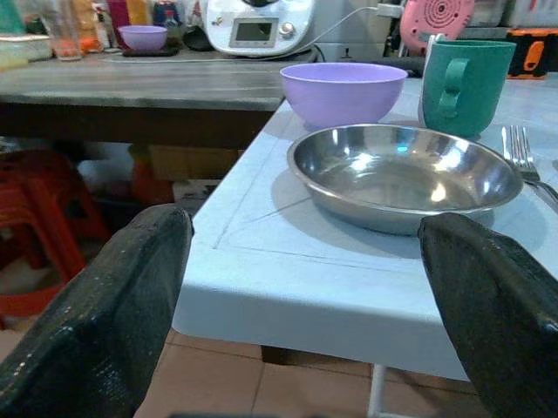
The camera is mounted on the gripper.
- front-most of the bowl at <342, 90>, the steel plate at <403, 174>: the steel plate
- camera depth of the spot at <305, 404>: 33 inches
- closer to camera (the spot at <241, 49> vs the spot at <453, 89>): the spot at <453, 89>
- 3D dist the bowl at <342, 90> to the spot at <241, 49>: 25 inches
